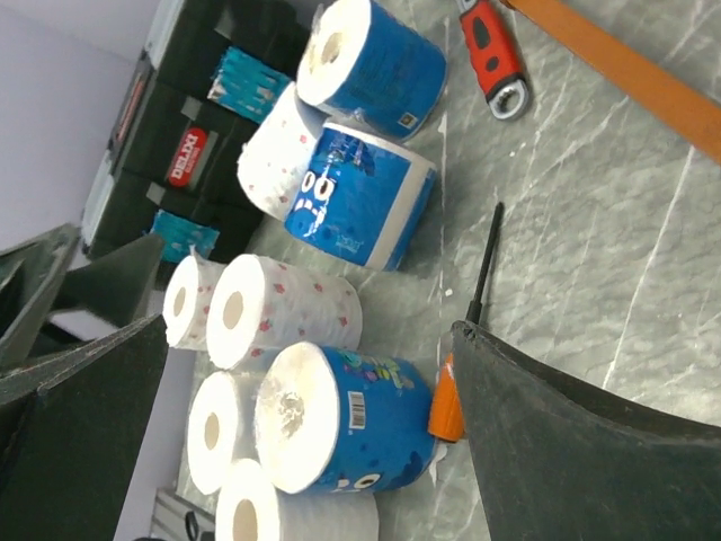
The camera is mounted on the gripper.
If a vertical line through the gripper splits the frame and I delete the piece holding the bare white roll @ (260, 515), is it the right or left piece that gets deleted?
Left
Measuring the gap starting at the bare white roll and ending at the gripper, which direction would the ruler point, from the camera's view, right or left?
Right
